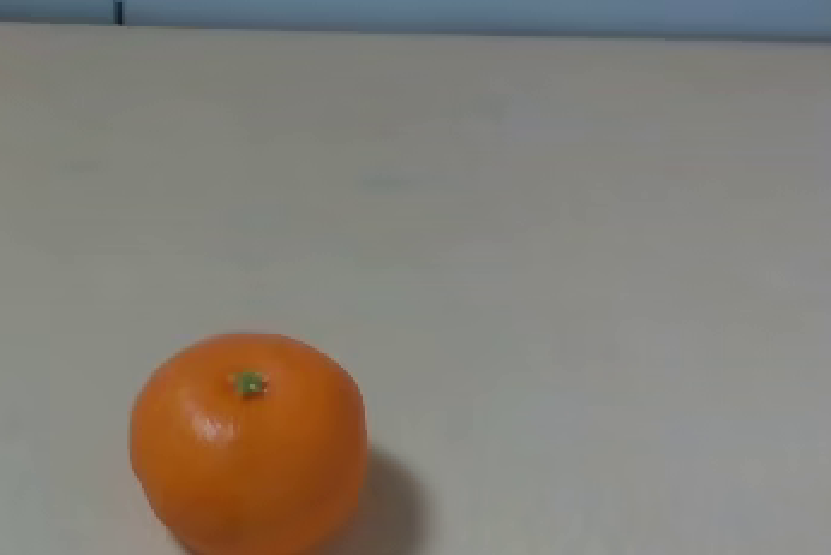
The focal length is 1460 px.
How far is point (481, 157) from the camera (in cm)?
57.6
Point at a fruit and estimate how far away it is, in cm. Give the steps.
Location: (248, 443)
Edges: (130, 451), (366, 451)
Apparent span = 366 - 130 = 236 px
Actual span ≈ 6.6 cm
Depth = focal length · actual span / apparent span = 1460 · 6.6 / 236 = 40.8 cm
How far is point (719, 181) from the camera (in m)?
0.570
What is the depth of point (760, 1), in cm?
62.9
